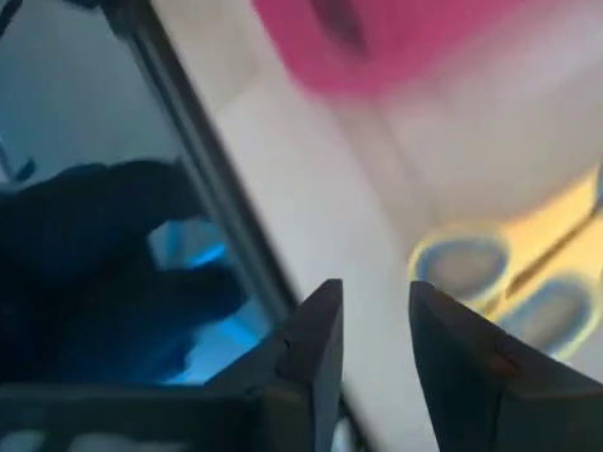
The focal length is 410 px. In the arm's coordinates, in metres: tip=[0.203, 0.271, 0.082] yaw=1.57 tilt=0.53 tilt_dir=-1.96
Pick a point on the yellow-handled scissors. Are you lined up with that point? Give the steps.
Yellow-handled scissors: pixel (514, 271)
Spot straight below the gripper: (455, 242)
Error right in the picture ≈ 0.025 m
Error up in the picture ≈ -0.009 m
Picture right, in the arm's axes = (cos(yaw), sin(yaw)) = (cos(1.57), sin(1.57)) = (0.001, 1.000)
Picture up, in the arm's axes = (-sin(yaw), cos(yaw)) = (-1.000, 0.001)
Move = error right * picture right + error up * picture up = 0.025 * (0.001, 1.000) + (-0.009) * (-1.000, 0.001) = (0.009, 0.025) m
Goal = tip + move = (0.203, 0.271) + (0.009, 0.025) = (0.212, 0.296) m
Distance to move = sqrt(0.009^2 + 0.025^2) = 0.027 m
Lined up (within 0.02 m)? 0.027 >= 0.02, so no
